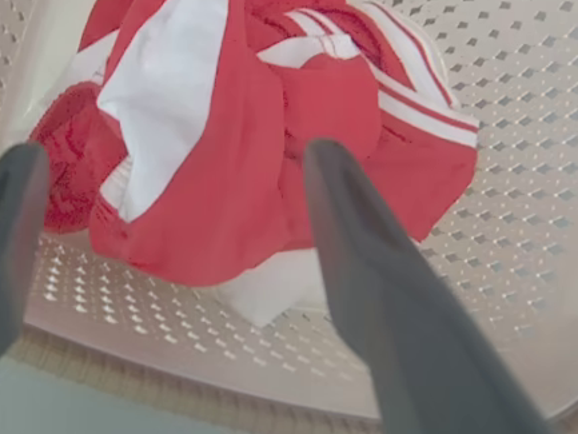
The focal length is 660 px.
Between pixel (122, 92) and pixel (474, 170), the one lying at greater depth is pixel (474, 170).
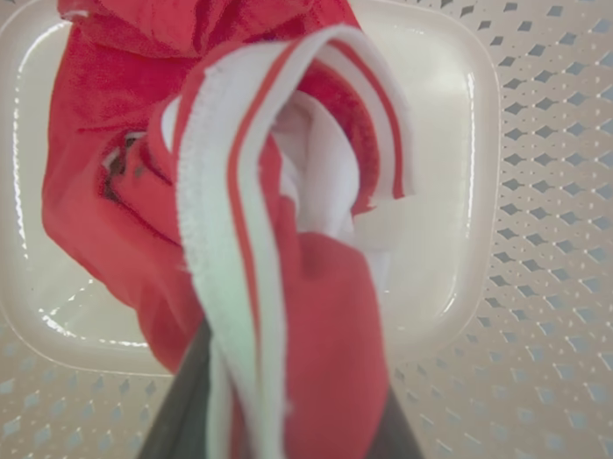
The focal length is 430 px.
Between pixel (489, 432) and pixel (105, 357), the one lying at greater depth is pixel (105, 357).
